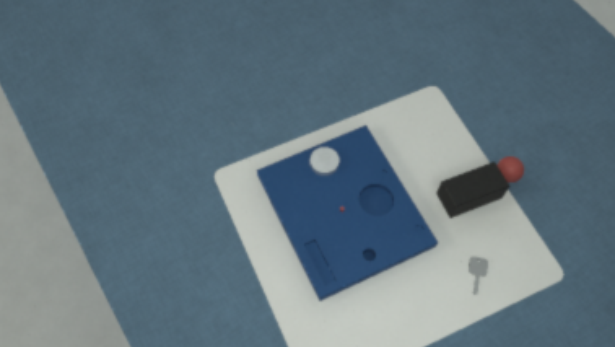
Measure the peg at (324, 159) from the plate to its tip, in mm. 11
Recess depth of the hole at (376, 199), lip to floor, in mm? 12
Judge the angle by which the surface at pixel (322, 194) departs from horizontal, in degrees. 0
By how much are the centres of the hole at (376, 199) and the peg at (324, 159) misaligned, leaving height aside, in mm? 96
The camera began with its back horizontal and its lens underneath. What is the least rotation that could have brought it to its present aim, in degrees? 27
